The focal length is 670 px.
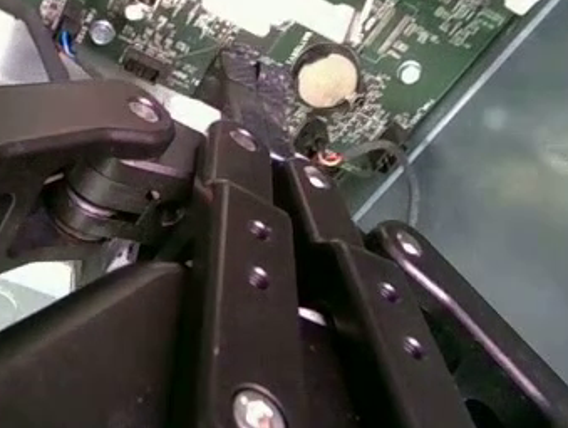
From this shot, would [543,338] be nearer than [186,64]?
Yes

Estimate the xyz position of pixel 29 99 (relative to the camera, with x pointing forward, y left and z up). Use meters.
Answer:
(0.095, 0.038, 0.017)

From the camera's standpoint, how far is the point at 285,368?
74 millimetres

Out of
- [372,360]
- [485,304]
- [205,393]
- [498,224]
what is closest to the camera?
[205,393]

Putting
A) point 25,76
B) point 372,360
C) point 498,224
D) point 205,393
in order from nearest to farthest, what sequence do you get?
point 205,393 → point 372,360 → point 498,224 → point 25,76

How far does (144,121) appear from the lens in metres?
0.108

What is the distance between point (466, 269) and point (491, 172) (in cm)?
3.0

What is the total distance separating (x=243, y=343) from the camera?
0.240ft

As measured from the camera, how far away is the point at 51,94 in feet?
0.326

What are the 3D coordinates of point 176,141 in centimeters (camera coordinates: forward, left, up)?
(11.9, 1.9, 1.3)

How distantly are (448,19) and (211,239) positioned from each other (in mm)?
153

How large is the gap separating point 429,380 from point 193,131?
2.51 inches

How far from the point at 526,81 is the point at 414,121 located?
43mm

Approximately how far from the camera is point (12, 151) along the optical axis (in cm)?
8.5

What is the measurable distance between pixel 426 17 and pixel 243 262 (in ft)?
0.494

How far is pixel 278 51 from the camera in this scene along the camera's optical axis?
213 millimetres

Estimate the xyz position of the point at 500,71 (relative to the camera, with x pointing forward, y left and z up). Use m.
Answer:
(0.216, -0.067, 0.045)

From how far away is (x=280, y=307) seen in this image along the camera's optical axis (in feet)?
0.270

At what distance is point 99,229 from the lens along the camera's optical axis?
107mm

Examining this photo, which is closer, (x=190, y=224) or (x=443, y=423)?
(x=443, y=423)

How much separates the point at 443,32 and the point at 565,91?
0.044m

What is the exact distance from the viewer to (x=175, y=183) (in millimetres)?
111

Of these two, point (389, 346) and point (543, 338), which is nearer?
point (389, 346)
